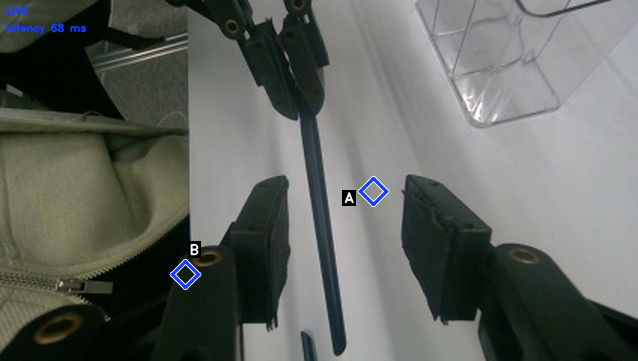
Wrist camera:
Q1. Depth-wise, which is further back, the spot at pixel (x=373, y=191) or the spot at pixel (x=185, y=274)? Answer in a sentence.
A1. The spot at pixel (x=373, y=191) is more distant.

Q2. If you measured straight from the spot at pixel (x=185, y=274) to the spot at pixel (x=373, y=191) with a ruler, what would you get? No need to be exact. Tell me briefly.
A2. Around 6 inches.

